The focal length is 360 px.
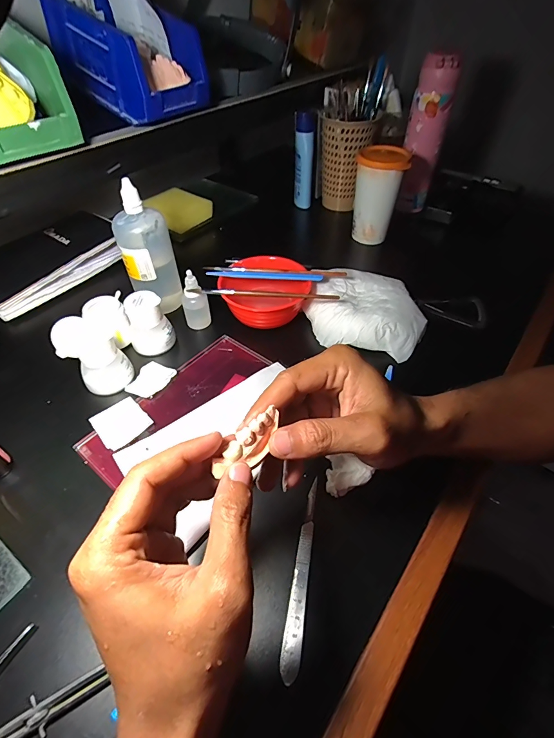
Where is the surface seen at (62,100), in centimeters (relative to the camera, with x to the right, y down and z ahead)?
(-20.2, -25.3, 34.3)

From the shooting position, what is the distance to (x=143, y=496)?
179 mm

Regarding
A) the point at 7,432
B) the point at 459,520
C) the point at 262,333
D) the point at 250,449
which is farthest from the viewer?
the point at 262,333

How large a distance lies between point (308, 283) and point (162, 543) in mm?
324

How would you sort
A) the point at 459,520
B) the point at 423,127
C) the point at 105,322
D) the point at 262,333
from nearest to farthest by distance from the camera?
1. the point at 459,520
2. the point at 105,322
3. the point at 262,333
4. the point at 423,127

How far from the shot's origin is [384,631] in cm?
24.6

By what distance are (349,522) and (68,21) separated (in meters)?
0.596

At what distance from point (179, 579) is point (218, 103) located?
57.9 cm

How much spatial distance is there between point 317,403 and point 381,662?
0.563ft

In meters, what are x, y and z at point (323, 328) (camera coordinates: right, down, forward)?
(0.055, -0.048, 0.428)

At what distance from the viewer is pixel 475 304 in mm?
479

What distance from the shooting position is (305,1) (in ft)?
1.909

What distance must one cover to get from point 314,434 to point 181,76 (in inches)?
17.77

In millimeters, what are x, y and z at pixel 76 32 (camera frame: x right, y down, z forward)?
(-221, -371, 401)

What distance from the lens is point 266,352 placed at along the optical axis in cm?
47.2

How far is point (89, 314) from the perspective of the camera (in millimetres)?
403

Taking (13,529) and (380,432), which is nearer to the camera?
(380,432)

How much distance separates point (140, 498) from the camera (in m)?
0.178

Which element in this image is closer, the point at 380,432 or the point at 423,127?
the point at 380,432

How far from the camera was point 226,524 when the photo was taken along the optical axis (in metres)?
0.178

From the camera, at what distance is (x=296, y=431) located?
21.7 cm

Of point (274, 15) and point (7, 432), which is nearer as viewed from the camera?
point (7, 432)

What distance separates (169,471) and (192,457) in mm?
14
